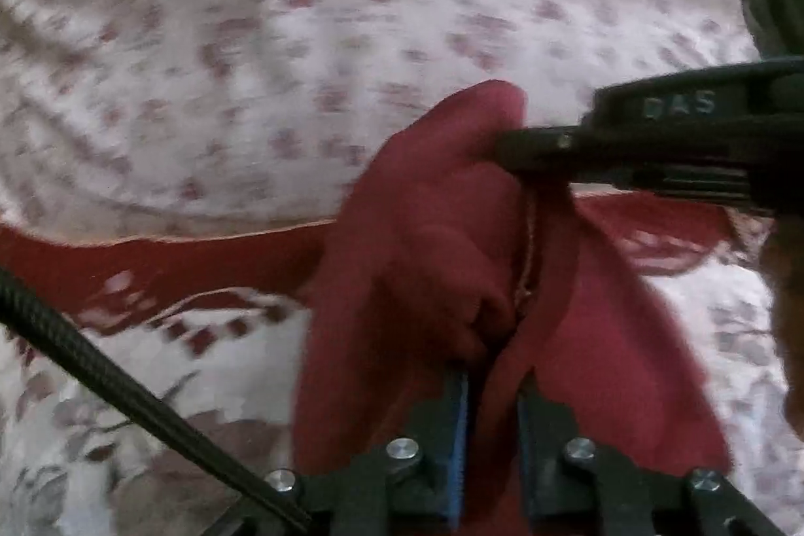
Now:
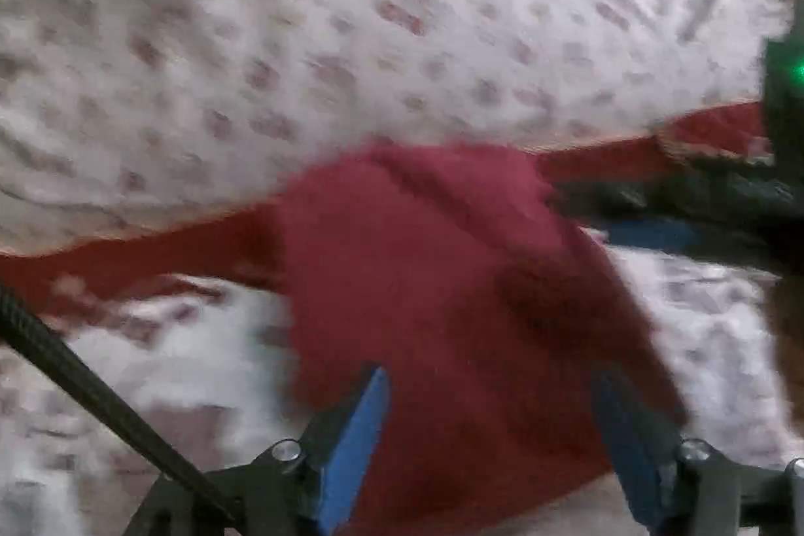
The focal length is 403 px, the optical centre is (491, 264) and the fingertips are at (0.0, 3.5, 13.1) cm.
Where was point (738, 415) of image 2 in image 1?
[778, 464]
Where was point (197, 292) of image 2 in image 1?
[246, 303]
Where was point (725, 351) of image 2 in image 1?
[768, 400]
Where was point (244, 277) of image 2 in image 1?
[293, 290]
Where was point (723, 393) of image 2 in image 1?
[762, 441]
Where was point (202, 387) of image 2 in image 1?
[241, 396]
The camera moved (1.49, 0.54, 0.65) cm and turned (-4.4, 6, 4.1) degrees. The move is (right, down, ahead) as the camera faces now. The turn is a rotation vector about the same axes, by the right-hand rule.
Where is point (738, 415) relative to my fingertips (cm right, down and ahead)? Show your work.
Match in image 1: (778, 464)
Lens distortion: too large to triangulate
Depth ≈ 22.6 cm
Right of the camera ≈ 17.1 cm
Down from the camera ≈ 10.4 cm
Offset = (right, down, depth) − fingertips = (17.1, 10.4, 22.6) − (0.0, 3.5, 13.1) = (17.1, 6.9, 9.5) cm
Would the fingertips close on that exact spot? no
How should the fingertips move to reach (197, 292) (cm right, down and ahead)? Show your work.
Match in image 1: (246, 303)
Lens distortion: too large to triangulate
Depth ≈ 23.4 cm
Right of the camera ≈ -21.2 cm
Down from the camera ≈ 2.0 cm
Offset = (right, down, depth) − fingertips = (-21.2, 2.0, 23.4) − (0.0, 3.5, 13.1) = (-21.2, -1.5, 10.3) cm
Would the fingertips close on that exact spot? no
